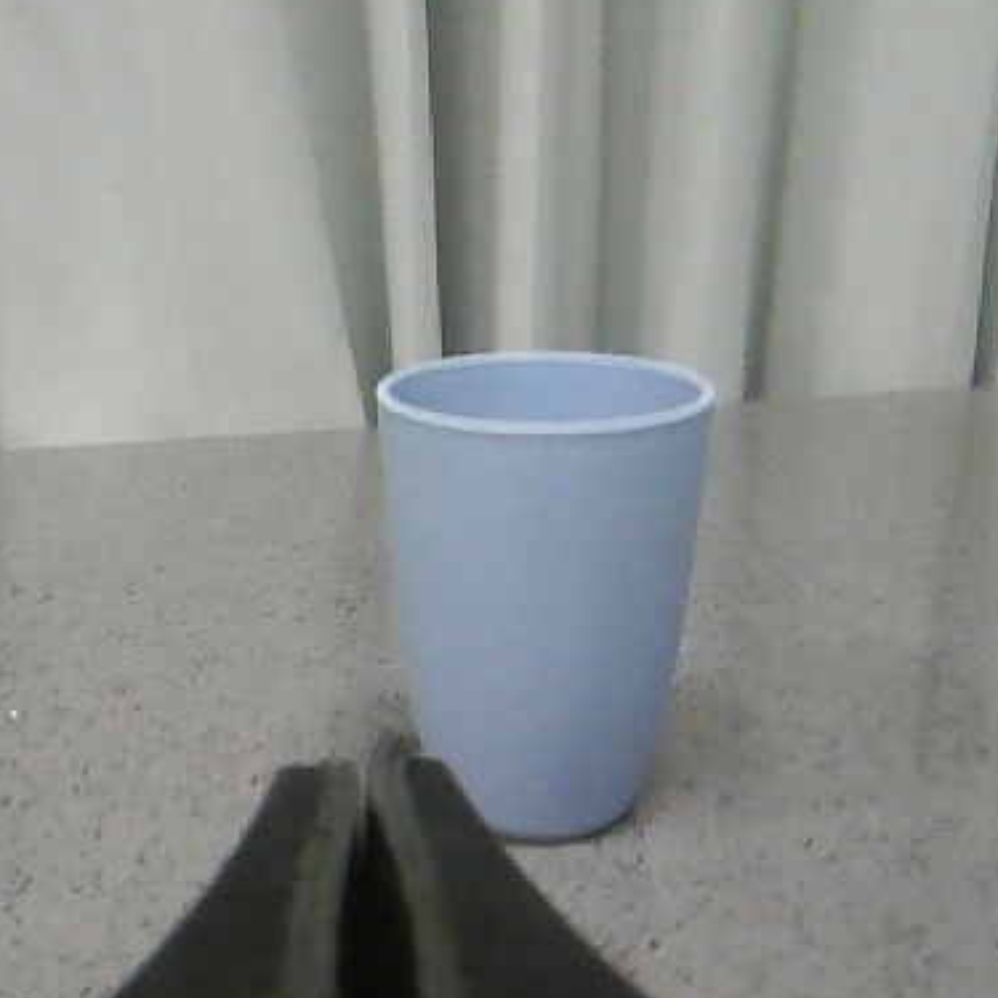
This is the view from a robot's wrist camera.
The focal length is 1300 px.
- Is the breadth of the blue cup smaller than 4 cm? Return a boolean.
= false
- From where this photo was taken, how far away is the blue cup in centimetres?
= 28
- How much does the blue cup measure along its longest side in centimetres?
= 13
